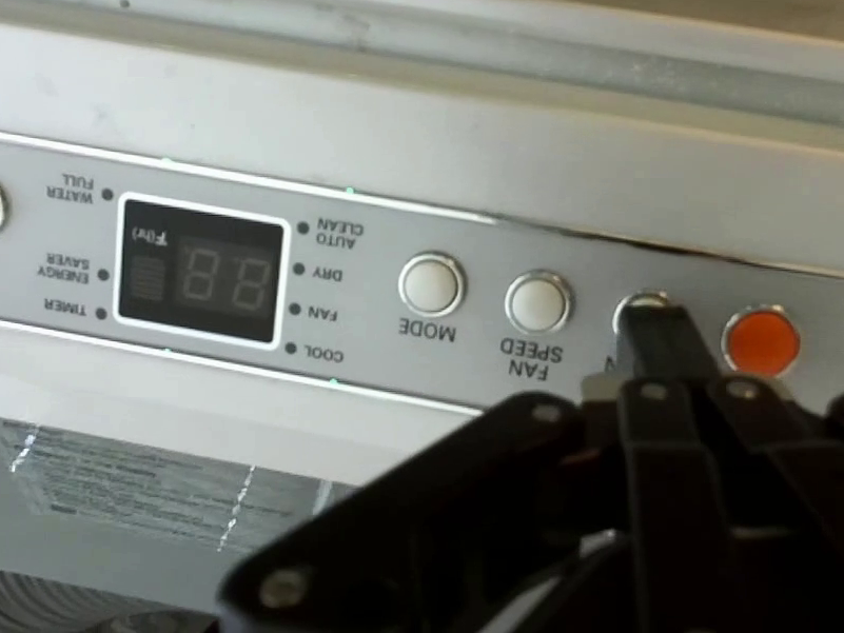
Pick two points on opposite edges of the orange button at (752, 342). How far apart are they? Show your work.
Real size ≈ 1.8 cm
Endpoints: (722, 342), (800, 342)
Apparent size = 800 − 722 = 78 px
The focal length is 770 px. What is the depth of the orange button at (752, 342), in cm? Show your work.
Depth = focal length × real size ÷ apparent size = 770 × 1.8 ÷ 78 = 17.8 cm
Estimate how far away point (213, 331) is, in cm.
19.1
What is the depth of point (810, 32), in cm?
17.9
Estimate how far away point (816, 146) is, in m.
0.173
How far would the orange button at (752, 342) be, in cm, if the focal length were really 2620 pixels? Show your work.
Depth = focal length × real size ÷ apparent size = 2620 × 1.8 ÷ 78 = 60.5 cm
